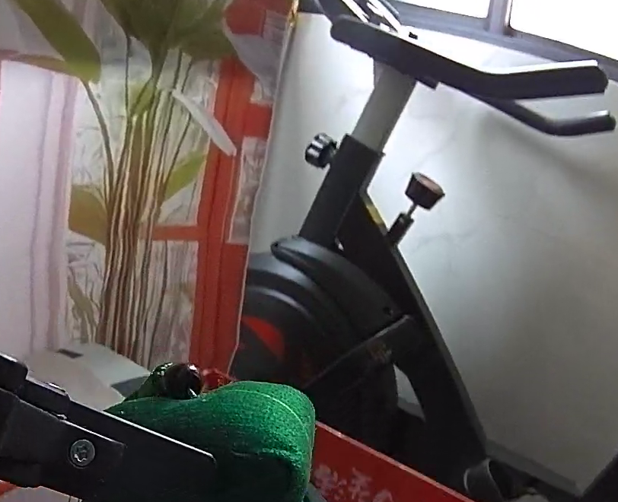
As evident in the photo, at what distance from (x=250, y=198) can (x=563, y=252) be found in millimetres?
583

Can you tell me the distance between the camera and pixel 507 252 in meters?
1.035

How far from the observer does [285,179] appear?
4.037 feet

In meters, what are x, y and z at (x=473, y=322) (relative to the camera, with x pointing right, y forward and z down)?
(0.325, 1.082, 0.130)

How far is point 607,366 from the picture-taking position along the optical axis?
36.98 inches

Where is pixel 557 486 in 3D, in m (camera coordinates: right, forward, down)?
(0.396, 0.757, 0.333)

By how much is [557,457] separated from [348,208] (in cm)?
63.7

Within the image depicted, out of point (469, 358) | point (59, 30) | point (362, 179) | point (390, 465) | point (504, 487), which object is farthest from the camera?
point (469, 358)

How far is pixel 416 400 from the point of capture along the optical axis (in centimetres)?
88.1

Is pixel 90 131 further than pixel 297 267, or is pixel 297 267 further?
pixel 297 267

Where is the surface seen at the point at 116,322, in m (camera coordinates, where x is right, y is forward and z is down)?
(-0.235, 0.663, 0.084)

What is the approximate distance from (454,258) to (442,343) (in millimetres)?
288

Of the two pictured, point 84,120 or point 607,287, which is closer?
point 84,120

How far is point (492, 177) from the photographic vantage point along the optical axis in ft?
3.396

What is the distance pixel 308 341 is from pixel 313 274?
0.108 meters

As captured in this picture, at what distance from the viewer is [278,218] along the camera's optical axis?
1.233 meters

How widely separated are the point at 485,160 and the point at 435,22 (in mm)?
377

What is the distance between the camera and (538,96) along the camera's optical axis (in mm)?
531

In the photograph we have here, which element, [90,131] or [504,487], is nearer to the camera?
[90,131]

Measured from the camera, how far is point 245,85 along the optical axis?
2.369ft

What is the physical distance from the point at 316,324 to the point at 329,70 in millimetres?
570

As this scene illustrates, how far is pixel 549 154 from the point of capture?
38.30 inches

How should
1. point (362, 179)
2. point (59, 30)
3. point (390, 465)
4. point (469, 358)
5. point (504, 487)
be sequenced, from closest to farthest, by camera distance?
point (390, 465) < point (59, 30) < point (504, 487) < point (362, 179) < point (469, 358)
